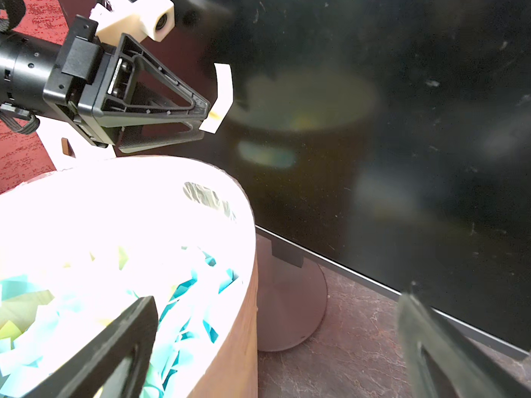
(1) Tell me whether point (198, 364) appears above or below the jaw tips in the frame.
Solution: below
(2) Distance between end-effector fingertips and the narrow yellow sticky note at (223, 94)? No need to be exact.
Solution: 22 centimeters
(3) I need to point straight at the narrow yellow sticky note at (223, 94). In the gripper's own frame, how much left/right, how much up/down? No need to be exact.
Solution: 6 centimeters to the left; 3 centimeters up
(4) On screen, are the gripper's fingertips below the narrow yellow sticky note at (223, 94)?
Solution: yes
